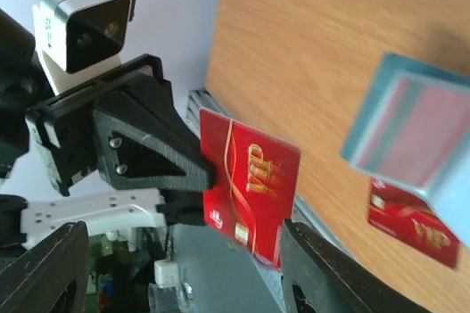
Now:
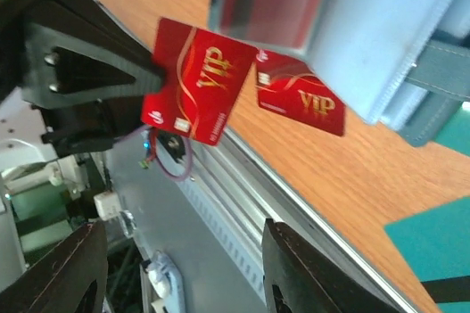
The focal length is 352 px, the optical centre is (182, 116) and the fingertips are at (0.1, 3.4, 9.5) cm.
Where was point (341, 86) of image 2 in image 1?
[462, 230]
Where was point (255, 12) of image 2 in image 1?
[389, 158]
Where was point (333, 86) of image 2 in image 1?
[453, 226]
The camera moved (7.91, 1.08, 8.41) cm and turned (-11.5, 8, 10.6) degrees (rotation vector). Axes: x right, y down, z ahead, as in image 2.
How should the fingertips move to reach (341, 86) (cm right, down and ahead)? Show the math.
Match in image 1: (462, 230)
Lens distortion: too large to triangulate
Estimated depth ≈ 19.3 cm
Right of the camera = (x − centre x) × depth ÷ focal length = (341 − 182) × 19.3 ÷ 352 = 8.7 cm
Down from the camera = (y − centre y) × depth ÷ focal length = (86 − 116) × 19.3 ÷ 352 = -1.6 cm
Offset = (right, down, depth) − fingertips = (8.7, -1.6, 19.3) − (0.1, 3.4, 9.5) = (8.6, -5.0, 9.8) cm
Would the fingertips close on that exact spot? no
